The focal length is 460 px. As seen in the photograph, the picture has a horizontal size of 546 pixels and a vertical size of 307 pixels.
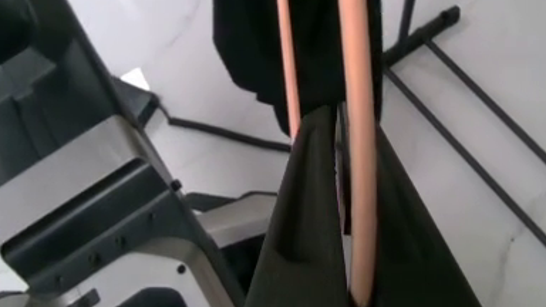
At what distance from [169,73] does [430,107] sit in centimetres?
71.5

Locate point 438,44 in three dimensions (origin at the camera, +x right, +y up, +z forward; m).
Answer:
(0.455, 0.298, 1.227)

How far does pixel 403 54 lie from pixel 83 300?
3.447ft

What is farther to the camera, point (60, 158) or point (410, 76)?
point (410, 76)

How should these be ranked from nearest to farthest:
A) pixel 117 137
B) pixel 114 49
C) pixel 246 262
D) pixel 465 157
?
pixel 117 137, pixel 246 262, pixel 465 157, pixel 114 49

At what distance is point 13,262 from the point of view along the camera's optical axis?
404mm

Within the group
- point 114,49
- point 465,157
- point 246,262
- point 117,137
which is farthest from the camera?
point 114,49

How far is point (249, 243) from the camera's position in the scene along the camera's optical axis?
33.84 inches

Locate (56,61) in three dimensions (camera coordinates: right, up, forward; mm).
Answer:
(-211, 90, 459)

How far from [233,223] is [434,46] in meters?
0.746

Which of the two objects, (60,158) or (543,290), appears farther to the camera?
(543,290)

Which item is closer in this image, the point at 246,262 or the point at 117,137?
the point at 117,137

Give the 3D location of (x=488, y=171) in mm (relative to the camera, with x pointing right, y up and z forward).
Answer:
(521, -43, 1086)

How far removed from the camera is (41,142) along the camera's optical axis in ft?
1.408

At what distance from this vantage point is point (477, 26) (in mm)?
1231

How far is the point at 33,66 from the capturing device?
456 mm

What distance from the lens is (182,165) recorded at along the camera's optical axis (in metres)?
1.201

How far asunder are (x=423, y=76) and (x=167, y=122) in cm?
69.4

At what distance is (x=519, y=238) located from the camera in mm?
1021

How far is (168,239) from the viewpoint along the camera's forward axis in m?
0.405

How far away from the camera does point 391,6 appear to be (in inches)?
50.95

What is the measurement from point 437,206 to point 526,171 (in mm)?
235

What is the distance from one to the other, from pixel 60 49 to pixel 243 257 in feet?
1.733
